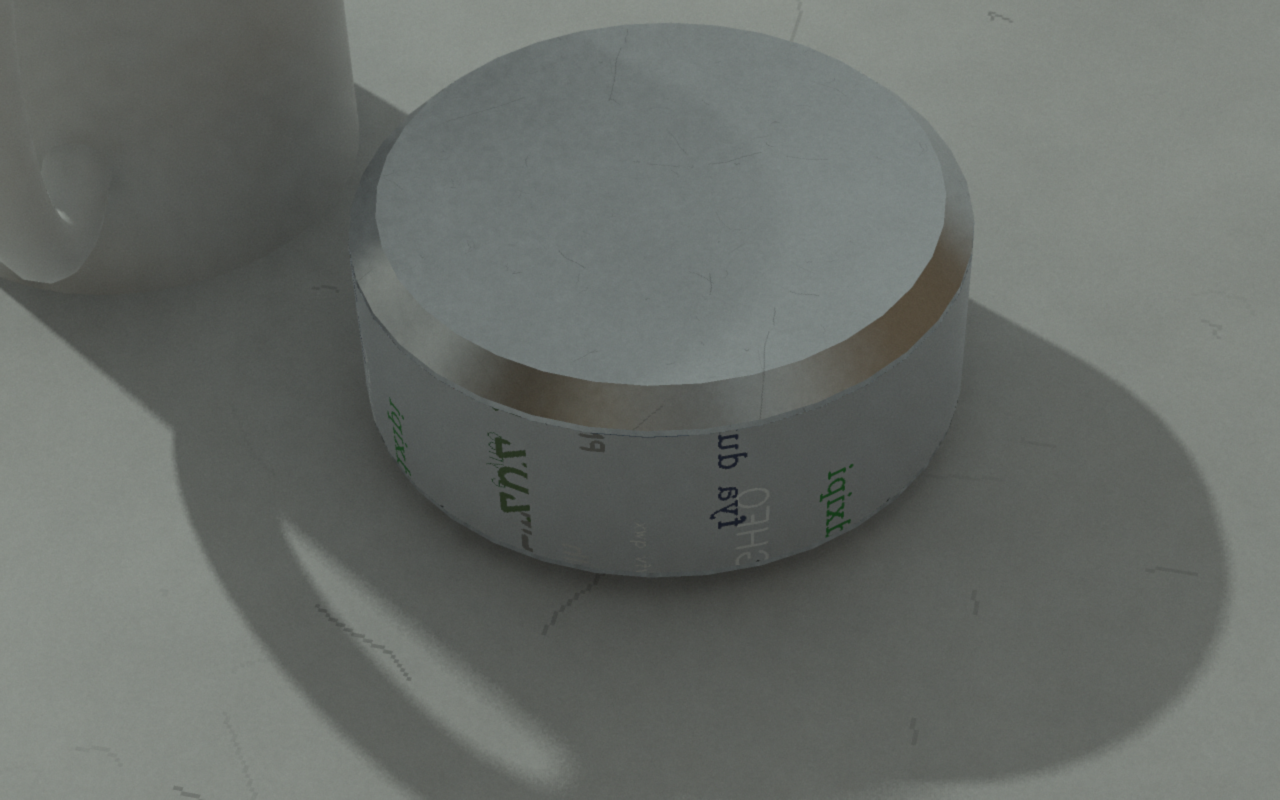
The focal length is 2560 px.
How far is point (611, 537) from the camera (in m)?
0.332
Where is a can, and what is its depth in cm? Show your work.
Location: (662, 298)
Edge pixels: (355, 300), (967, 300)
Apparent size = 967 - 355 = 612 px
Real size ≈ 8.1 cm
Depth = focal length * real size / apparent size = 2560 * 8.1 / 612 = 33.9 cm
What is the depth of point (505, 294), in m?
0.331
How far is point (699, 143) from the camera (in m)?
0.353
